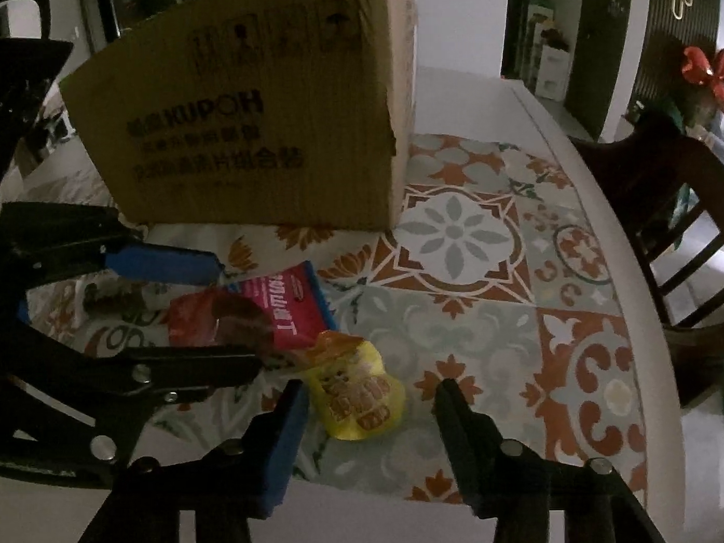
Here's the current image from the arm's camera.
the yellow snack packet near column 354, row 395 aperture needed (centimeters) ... 3
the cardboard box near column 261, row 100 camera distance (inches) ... 5
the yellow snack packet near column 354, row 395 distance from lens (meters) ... 0.11
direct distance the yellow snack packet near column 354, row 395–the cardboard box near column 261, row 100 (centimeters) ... 13
